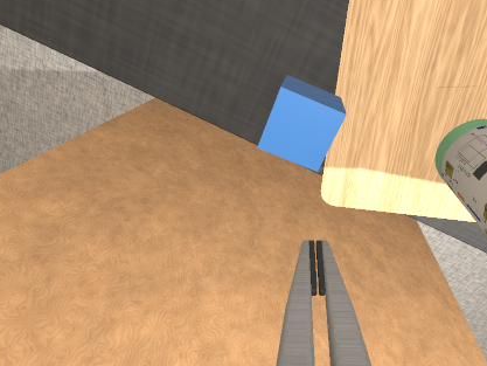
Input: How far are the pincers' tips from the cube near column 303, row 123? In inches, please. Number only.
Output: 3.6
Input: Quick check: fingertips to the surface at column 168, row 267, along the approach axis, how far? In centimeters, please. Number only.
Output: 14.9
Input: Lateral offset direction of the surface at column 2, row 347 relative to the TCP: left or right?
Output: left
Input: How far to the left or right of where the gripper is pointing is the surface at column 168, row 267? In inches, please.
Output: left by 7.2
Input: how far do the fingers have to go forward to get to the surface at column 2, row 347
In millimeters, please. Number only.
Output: 22
